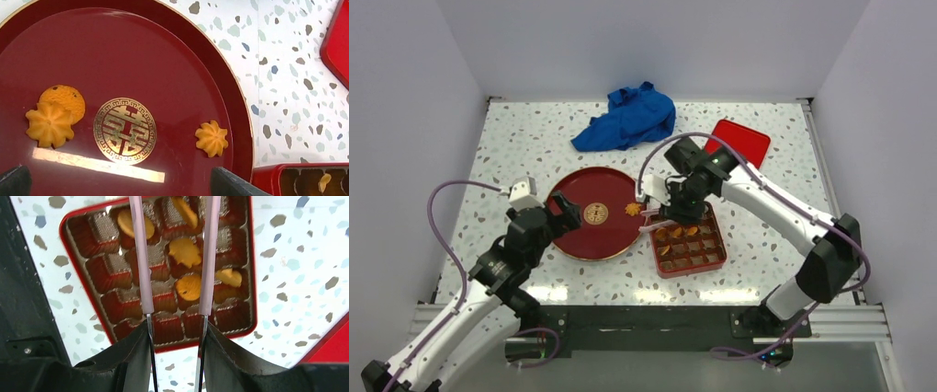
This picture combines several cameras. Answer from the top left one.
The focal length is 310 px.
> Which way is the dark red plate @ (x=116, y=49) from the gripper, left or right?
Left
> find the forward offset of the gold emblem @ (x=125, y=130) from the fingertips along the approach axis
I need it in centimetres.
12.8 cm
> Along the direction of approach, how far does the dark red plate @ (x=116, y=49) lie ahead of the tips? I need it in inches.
8.1 in
